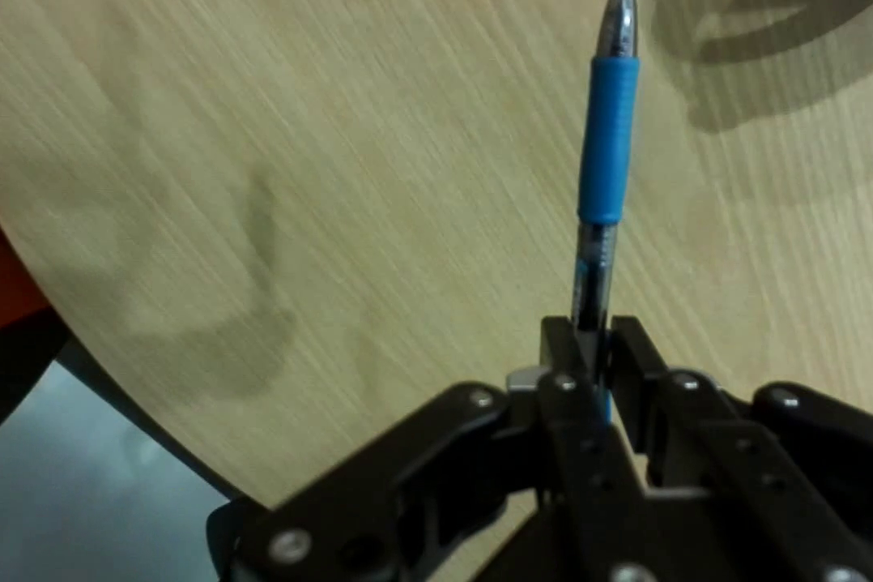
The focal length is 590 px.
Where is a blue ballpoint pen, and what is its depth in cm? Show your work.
Pixel: (615, 64)
Edges: (579, 187), (624, 192)
Span in the image = √((624 − 579)² + (192 − 187)²) = 45 px
True span ≈ 1.1 cm
Depth = focal length × true span ÷ span in the image = 590 × 1.1 ÷ 45 = 14.4 cm
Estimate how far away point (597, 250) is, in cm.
15.2
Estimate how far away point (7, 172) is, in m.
0.31
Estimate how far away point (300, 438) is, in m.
0.43
